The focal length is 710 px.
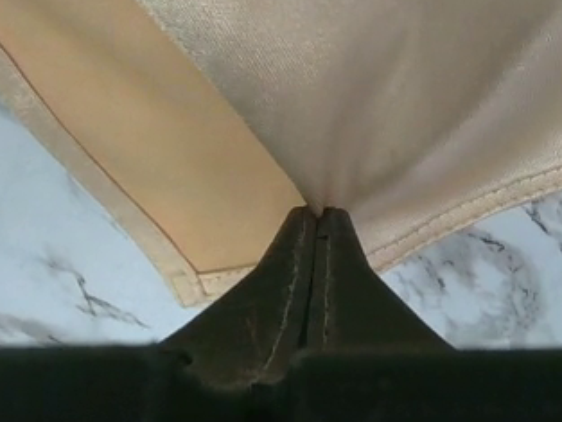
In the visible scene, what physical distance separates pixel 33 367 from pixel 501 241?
0.16m

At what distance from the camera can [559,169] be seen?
15.7 cm

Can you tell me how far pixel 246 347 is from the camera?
0.08m

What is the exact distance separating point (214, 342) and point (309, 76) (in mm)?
78

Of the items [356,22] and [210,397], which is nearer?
[210,397]

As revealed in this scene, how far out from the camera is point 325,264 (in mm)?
110

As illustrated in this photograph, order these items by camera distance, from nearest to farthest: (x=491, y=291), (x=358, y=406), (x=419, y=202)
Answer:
(x=358, y=406)
(x=419, y=202)
(x=491, y=291)

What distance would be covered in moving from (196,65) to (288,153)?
0.094 ft

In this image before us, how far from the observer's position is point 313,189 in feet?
0.54

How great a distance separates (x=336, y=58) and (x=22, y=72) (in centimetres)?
6.9

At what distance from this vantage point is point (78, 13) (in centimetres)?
14.4

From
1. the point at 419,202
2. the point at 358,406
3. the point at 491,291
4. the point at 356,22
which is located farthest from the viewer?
the point at 491,291

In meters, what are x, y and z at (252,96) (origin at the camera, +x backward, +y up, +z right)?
(-0.152, 0.025, -0.006)

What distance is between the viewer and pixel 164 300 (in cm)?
20.6

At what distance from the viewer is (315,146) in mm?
158

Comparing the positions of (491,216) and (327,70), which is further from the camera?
(491,216)

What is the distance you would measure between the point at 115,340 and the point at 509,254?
0.12m

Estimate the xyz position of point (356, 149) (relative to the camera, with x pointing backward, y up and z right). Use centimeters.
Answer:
(-15.6, 1.4, 1.7)

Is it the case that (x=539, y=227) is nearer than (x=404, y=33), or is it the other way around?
(x=404, y=33)

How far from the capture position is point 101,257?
0.644 ft

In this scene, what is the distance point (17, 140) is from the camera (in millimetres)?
171

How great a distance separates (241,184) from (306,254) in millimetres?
58

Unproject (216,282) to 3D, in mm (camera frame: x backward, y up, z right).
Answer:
(-197, -19, -17)
